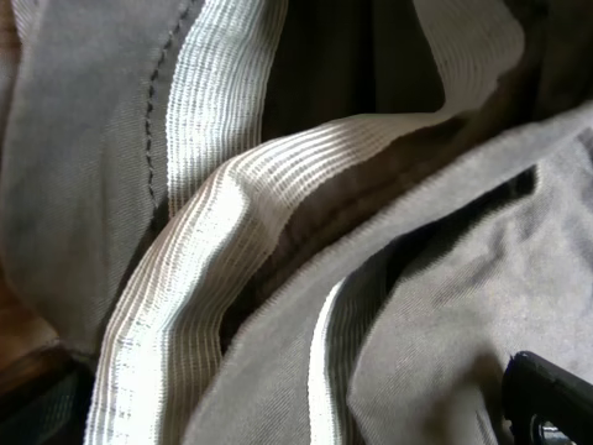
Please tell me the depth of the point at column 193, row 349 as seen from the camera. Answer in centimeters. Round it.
9
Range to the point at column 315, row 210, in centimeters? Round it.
9
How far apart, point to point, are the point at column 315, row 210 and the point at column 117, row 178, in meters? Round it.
0.05
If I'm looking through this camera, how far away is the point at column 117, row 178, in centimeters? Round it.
9
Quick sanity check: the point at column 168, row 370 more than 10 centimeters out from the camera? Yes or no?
No.
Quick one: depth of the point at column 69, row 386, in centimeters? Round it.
8
